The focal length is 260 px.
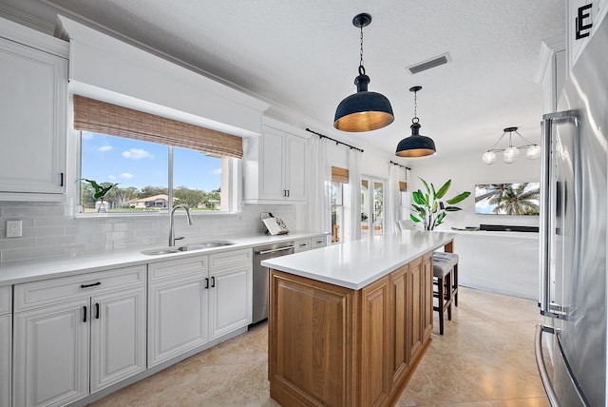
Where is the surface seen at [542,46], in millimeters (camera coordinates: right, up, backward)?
(1926, 1267, -2088)

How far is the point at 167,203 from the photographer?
8.56 ft

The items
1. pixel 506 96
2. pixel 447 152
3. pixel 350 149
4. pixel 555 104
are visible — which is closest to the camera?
pixel 555 104

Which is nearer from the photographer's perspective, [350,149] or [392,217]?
[350,149]

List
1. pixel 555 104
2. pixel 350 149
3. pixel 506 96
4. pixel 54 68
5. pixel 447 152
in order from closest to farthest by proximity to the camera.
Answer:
pixel 54 68
pixel 555 104
pixel 506 96
pixel 350 149
pixel 447 152

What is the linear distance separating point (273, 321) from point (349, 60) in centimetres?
233

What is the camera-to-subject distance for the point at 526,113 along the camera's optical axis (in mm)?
3854

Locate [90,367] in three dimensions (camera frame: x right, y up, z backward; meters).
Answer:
(-1.37, -1.05, -1.66)

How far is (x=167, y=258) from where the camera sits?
2.00 metres

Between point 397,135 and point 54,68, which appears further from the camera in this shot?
point 397,135

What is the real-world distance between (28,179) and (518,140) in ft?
24.5

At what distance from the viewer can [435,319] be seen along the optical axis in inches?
120

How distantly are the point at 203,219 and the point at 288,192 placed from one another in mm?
1111

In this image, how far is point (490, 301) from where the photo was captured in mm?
3551

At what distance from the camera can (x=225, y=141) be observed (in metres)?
2.91

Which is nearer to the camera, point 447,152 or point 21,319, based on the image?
point 21,319

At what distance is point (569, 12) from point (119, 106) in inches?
112

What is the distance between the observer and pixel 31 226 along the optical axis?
5.91 ft

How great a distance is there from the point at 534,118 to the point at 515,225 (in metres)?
3.31

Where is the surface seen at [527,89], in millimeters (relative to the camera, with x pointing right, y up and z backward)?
(2640, 1340, -3057)

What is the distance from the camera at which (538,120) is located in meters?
4.17

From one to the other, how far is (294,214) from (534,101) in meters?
3.54

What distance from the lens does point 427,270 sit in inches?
88.2
